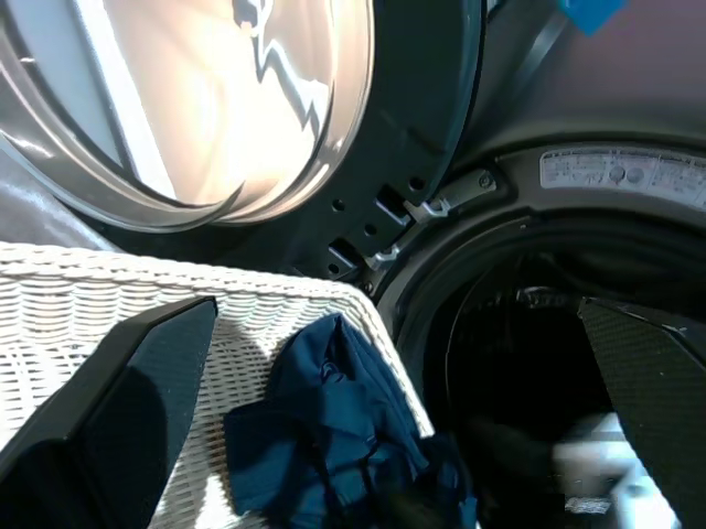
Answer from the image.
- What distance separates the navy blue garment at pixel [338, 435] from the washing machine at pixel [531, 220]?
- Around 18.3 centimeters
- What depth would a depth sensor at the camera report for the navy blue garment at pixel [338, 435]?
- Around 27.3 centimeters
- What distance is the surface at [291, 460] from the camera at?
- Around 26.2 centimeters
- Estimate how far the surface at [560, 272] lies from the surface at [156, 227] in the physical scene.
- Around 26.8 centimeters
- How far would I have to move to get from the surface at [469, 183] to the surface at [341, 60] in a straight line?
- Around 11.4 centimeters
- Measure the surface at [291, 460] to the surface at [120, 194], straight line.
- Around 21.9 centimeters
